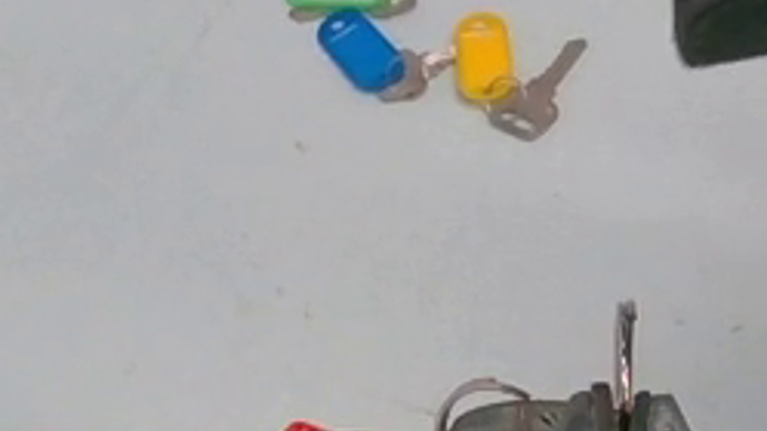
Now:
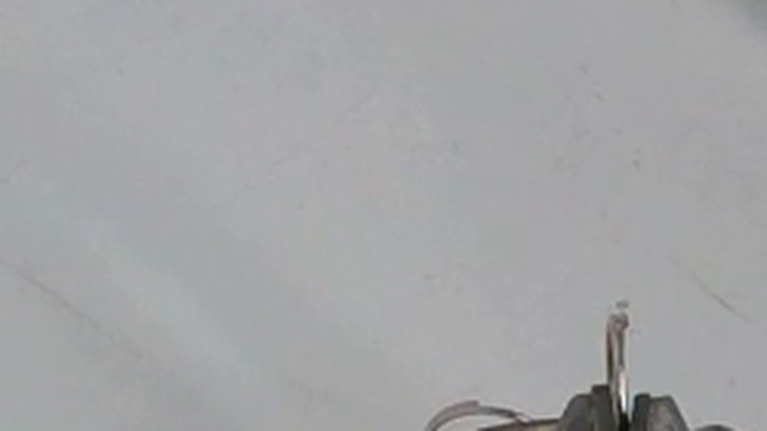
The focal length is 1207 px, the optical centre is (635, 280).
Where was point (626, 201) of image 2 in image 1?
[310, 356]
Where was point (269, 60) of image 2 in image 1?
out of view
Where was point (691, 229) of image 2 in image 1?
[381, 356]
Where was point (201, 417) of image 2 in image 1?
out of view
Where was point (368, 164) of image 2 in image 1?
[47, 428]
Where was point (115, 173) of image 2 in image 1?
out of view
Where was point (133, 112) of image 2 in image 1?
out of view
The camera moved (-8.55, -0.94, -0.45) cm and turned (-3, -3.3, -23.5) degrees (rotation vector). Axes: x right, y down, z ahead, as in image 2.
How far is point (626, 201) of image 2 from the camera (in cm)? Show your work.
In image 1: (310, 356)
Lens distortion: small
With the camera's turn undone = (310, 356) rotated by (3, 3.3, 23.5) degrees = (391, 174)
Shift in x = 391 − 626 = -235 px
Pixels from centre = 391 − 635 = -244 px
Depth = (focal length × move right − pixels from centre × move ahead) ÷ shift = (1207 × (-8.55) − (-244) × (-0.45)) ÷ (-235) = (-10319.85 − 109.8) ÷ (-235) = -10429.65 ÷ (-235) = 44.4 cm
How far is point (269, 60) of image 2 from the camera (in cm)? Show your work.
In image 1: out of view, so can't triangulate
Depth ≈ 45.5 cm
